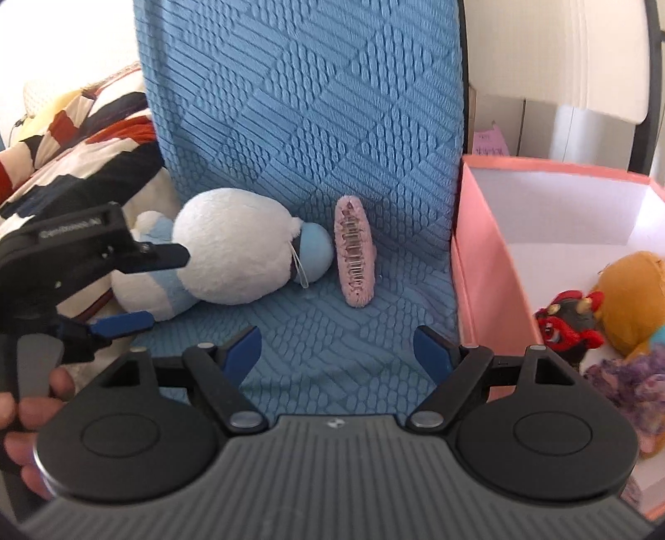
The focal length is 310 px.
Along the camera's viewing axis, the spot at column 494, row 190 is 29.2 cm out.
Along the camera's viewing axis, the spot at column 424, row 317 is 29.1 cm out.
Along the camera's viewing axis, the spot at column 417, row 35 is 20.7 cm out.
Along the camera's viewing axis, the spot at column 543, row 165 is 24.3 cm out.
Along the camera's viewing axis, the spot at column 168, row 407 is 6.1 cm out.
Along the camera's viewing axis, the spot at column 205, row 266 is 25.9 cm out.
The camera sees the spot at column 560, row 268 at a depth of 27.6 cm.
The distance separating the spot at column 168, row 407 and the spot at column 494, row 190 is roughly 33.5 cm.
